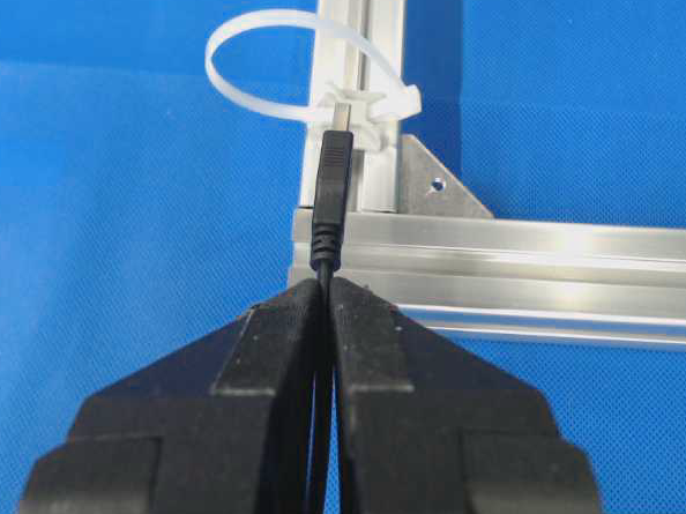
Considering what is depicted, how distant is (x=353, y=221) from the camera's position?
0.718 feet

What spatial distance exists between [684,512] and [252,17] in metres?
0.179

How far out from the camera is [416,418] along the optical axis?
0.077m

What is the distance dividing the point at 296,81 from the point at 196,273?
80 millimetres

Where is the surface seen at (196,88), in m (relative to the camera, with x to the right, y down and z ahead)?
(-0.053, -0.061, 0.271)

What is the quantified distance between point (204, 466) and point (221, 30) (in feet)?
0.463

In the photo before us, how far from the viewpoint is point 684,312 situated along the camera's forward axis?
0.687 ft

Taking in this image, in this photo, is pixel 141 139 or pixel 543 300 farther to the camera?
pixel 141 139

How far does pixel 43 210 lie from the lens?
0.253 meters

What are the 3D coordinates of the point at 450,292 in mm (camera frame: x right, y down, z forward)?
(30, 10, 210)

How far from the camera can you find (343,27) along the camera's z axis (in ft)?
0.623

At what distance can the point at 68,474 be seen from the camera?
0.220 feet

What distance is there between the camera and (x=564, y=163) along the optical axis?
0.258 metres

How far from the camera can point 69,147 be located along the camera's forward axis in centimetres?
26.2

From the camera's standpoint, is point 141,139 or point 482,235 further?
point 141,139

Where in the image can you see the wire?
[332, 203]

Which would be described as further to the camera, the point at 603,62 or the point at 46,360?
the point at 603,62
